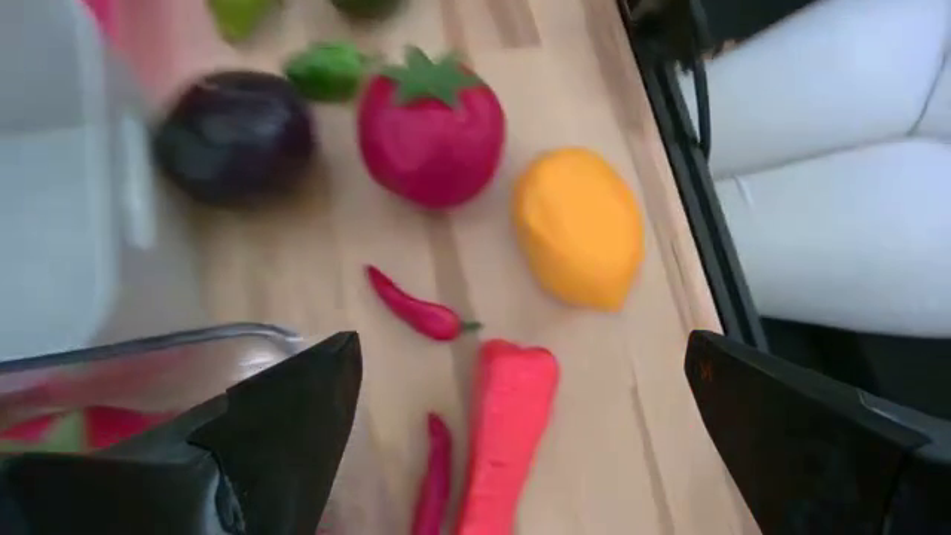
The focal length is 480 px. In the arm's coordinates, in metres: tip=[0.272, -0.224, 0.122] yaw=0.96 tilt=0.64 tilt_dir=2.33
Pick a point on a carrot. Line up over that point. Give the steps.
Carrot: pixel (516, 387)
Spot straight below the gripper: (463, 384)
Gap right in the image ≈ 0.019 m
Gap up in the image ≈ -0.003 m
Image right, in the arm's axes = (cos(yaw), sin(yaw)) = (cos(0.96), sin(0.96)) = (0.574, 0.819)
Image up, in the arm's axes = (-sin(yaw), cos(yaw)) = (-0.819, 0.574)
Move = gap right × image right + gap up × image up = 0.019 × (0.574, 0.819) + (-0.003) × (-0.819, 0.574) = (0.013, 0.014) m
Goal = tip + move = (0.272, -0.224) + (0.013, 0.014) = (0.285, -0.210) m
Distance to move = √(0.013² + 0.014²) = 0.019 m
Lined up already (within 0.02 m)? 0.019 < 0.02, so yes
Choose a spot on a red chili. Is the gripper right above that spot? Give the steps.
Red chili: pixel (431, 318)
Spot straight below the gripper: (463, 384)
Gap right in the image ≈ -0.017 m
Gap up in the image ≈ 0.030 m
Image right, in the arm's axes = (cos(yaw), sin(yaw)) = (cos(0.96), sin(0.96)) = (0.574, 0.819)
Image up, in the arm's axes = (-sin(yaw), cos(yaw)) = (-0.819, 0.574)
Move = gap right × image right + gap up × image up = -0.017 × (0.574, 0.819) + 0.030 × (-0.819, 0.574) = (-0.034, 0.003) m
Goal = tip + move = (0.272, -0.224) + (-0.034, 0.003) = (0.238, -0.221) m
Distance to move = √((-0.034)² + 0.003²) = 0.034 m
Lined up (within 0.02 m)? 0.034 ≥ 0.02, so no
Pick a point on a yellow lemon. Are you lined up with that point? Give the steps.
Yellow lemon: pixel (575, 213)
Spot straight below the gripper: (463, 384)
Gap right in the image ≈ 0.041 m
Gap up in the image ≈ 0.068 m
Image right, in the arm's axes = (cos(yaw), sin(yaw)) = (cos(0.96), sin(0.96)) = (0.574, 0.819)
Image up, in the arm's axes = (-sin(yaw), cos(yaw)) = (-0.819, 0.574)
Move = gap right × image right + gap up × image up = 0.041 × (0.574, 0.819) + 0.068 × (-0.819, 0.574) = (-0.032, 0.073) m
Goal = tip + move = (0.272, -0.224) + (-0.032, 0.073) = (0.240, -0.151) m
Distance to move = √((-0.032)² + 0.073²) = 0.080 m
Lined up (within 0.02 m)? 0.080 ≥ 0.02, so no
